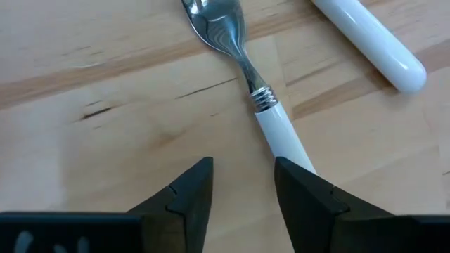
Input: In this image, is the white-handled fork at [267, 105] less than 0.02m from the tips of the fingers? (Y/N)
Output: N
